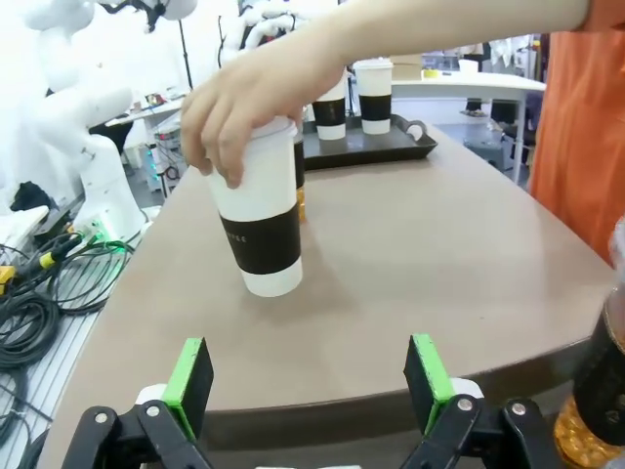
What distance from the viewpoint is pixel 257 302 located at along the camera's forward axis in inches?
13.54

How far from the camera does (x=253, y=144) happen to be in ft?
0.842

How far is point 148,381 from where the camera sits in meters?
0.267

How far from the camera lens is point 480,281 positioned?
13.05 inches

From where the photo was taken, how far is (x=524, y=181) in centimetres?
253.0

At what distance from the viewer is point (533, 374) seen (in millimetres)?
209

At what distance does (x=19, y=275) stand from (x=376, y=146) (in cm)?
88.8

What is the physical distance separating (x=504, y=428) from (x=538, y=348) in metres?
0.217

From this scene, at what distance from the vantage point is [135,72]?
7.032 feet

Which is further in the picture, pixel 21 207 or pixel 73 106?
pixel 21 207

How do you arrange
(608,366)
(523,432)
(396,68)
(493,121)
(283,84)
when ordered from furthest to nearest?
(493,121) → (396,68) → (283,84) → (608,366) → (523,432)

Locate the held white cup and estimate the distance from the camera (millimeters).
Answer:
(259, 220), 296 millimeters

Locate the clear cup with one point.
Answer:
(602,391)

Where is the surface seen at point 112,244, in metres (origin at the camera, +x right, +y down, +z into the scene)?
(-0.462, 0.001, 0.726)

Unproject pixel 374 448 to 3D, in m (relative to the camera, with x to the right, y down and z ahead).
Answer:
(0.039, 0.132, 0.201)

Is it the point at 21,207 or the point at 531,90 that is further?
the point at 21,207

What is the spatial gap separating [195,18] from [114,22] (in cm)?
64.8

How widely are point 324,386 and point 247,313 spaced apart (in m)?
0.115

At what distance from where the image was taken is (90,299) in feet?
1.984
